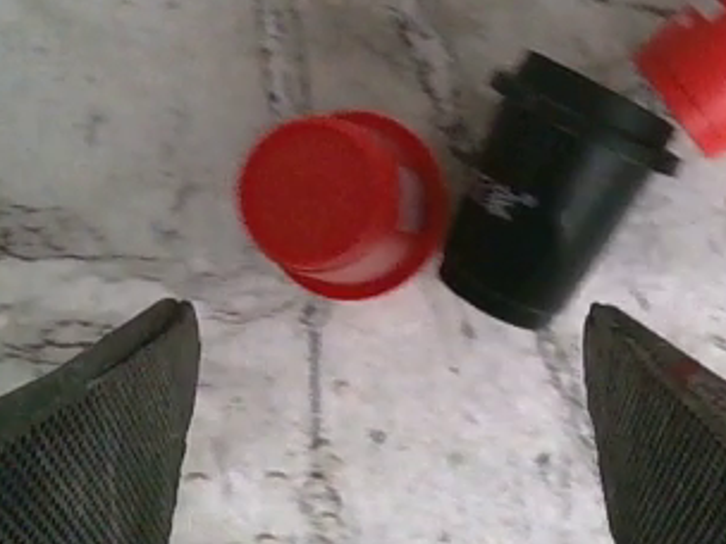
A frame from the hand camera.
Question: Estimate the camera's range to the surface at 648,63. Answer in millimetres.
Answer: The distance from the camera to the surface at 648,63 is 160 millimetres.

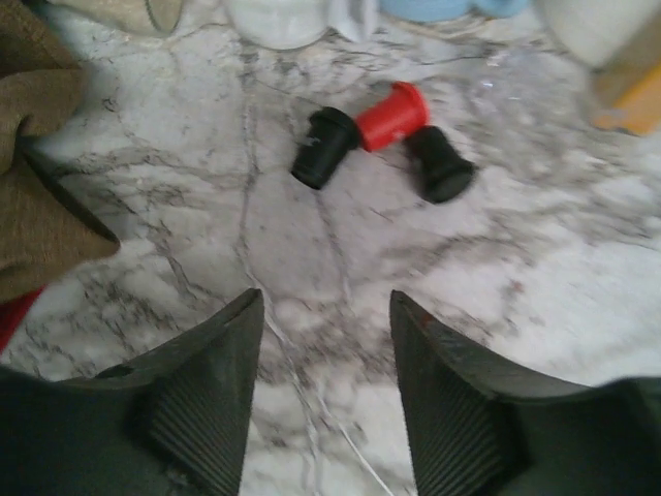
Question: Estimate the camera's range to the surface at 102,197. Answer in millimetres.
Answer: The distance from the camera to the surface at 102,197 is 249 millimetres.

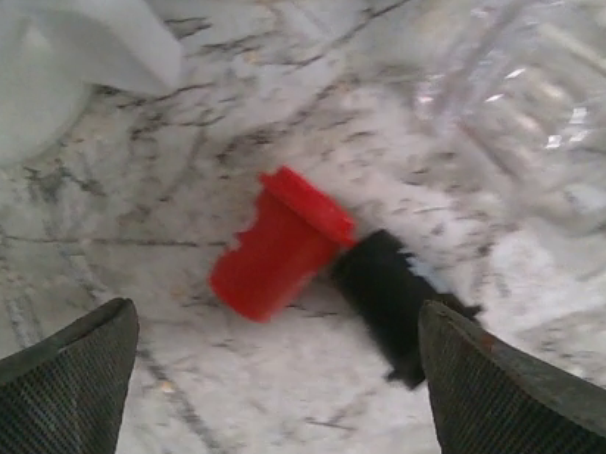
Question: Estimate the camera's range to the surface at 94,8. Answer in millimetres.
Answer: The distance from the camera to the surface at 94,8 is 140 millimetres.

